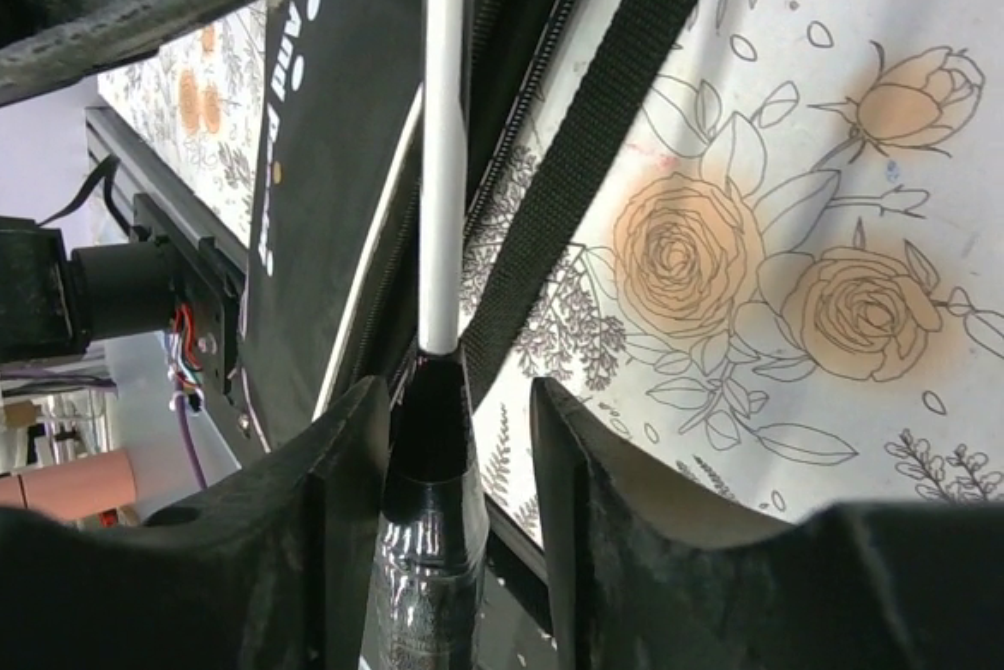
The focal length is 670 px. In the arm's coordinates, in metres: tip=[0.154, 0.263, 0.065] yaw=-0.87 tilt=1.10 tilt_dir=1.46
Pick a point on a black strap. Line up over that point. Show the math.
Black strap: at (627, 113)
Where the gripper would land: (611, 360)
Error right in the picture ≈ 0.006 m
Error up in the picture ≈ 0.063 m
Picture right, in the arm's axes = (cos(yaw), sin(yaw)) = (cos(-0.87), sin(-0.87)) = (0.645, -0.764)
Picture up, in the arm's axes = (-sin(yaw), cos(yaw)) = (0.764, 0.645)
Move = error right × picture right + error up × picture up = 0.006 × (0.645, -0.764) + 0.063 × (0.764, 0.645) = (0.052, 0.036) m
Target = tip + move = (0.154, 0.263) + (0.052, 0.036) = (0.206, 0.299) m
Distance to move = √(0.052² + 0.036²) = 0.063 m
Already lined up (within 0.02 m)? 0.063 ≥ 0.02, so no
